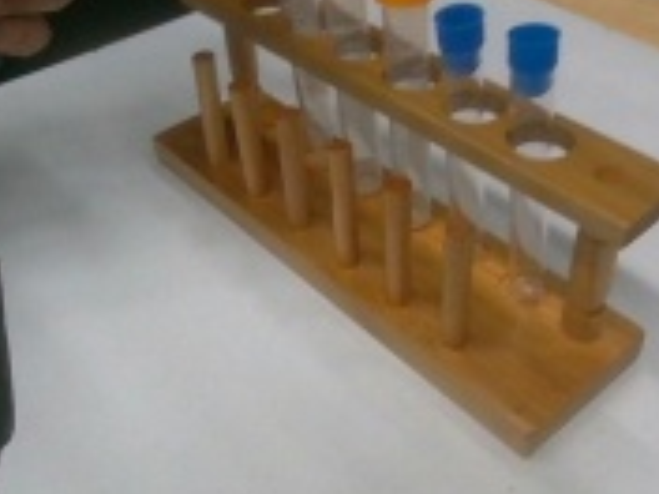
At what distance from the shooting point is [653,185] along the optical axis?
25.1 cm

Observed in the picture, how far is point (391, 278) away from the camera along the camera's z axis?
0.31 meters

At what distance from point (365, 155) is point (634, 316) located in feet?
0.42

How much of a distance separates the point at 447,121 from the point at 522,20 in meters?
0.26

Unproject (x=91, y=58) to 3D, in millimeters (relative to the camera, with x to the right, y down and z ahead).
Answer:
(-149, -118, 506)

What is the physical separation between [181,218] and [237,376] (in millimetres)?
101

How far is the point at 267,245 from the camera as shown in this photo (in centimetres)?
36.1

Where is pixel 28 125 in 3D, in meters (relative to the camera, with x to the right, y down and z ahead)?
(-0.168, -0.068, 0.451)

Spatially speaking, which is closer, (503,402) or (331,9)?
(503,402)

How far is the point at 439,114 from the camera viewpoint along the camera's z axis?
28.7cm

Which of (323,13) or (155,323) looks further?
(155,323)

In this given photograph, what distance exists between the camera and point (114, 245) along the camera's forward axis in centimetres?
37.2

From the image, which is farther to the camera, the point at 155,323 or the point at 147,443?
the point at 155,323

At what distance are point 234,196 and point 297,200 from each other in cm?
4.2

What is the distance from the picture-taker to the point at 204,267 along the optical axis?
35.8cm

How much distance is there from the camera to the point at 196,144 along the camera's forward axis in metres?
0.40

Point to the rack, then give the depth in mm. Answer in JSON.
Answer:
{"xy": [410, 297], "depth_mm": 317}

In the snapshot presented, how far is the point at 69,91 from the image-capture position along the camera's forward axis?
18.74 inches
